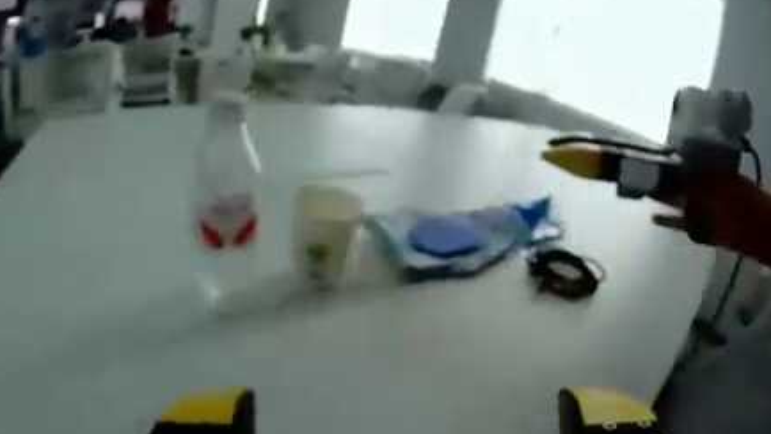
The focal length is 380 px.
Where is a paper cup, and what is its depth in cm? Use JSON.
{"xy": [327, 212], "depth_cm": 35.3}
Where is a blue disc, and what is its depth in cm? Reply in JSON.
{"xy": [434, 235], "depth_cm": 47.3}
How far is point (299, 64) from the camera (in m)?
2.90
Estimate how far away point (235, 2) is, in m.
4.35
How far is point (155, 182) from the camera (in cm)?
47.2
